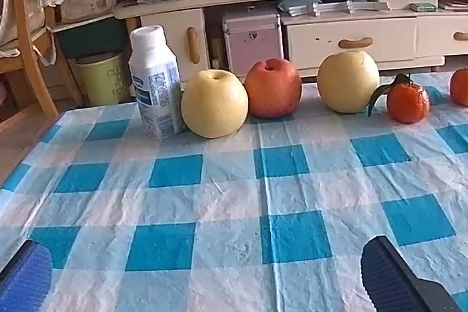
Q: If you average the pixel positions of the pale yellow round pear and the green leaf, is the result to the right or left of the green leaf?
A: left
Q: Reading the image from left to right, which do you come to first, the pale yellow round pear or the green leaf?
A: the pale yellow round pear
